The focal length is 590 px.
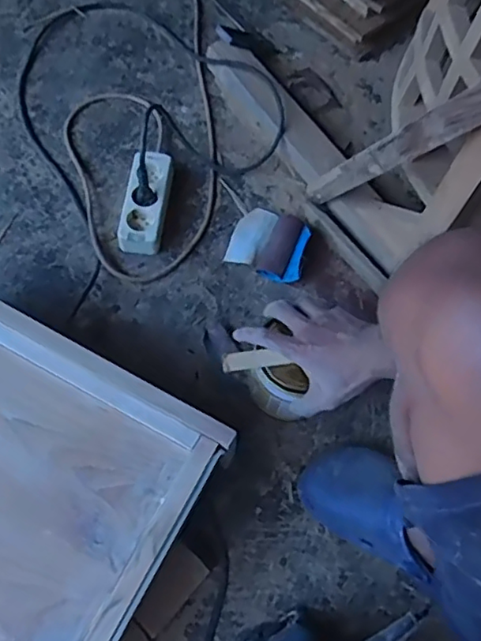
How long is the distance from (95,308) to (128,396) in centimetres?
24.1

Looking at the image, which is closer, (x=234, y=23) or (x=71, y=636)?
(x=71, y=636)

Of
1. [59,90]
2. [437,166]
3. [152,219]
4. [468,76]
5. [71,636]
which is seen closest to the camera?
[71,636]

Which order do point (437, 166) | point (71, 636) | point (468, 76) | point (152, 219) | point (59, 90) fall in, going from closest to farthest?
1. point (71, 636)
2. point (468, 76)
3. point (437, 166)
4. point (152, 219)
5. point (59, 90)

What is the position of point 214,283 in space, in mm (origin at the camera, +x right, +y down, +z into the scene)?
(-36, -51, 825)

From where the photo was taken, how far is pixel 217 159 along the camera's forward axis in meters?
0.911

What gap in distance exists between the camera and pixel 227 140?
924 millimetres

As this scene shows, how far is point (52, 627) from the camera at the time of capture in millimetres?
523

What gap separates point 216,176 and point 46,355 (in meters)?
0.415

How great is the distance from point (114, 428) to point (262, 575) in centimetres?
25.6

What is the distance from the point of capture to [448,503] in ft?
1.004

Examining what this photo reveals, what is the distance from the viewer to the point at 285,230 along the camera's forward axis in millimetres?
842

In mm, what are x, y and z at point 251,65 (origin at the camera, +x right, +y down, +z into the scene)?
(18, -403, 932)

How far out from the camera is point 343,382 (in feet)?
2.016

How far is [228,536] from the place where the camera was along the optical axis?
2.274ft

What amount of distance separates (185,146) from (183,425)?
48.4 centimetres

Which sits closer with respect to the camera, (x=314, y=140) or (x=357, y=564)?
(x=357, y=564)

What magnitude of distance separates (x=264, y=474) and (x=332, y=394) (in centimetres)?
16.1

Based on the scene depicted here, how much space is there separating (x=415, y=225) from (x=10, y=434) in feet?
1.721

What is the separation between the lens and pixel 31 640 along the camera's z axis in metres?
0.516

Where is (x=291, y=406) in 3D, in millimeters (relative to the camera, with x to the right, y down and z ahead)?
(58, 98, 667)

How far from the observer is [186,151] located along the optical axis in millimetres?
902

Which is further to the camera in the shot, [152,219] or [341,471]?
[152,219]
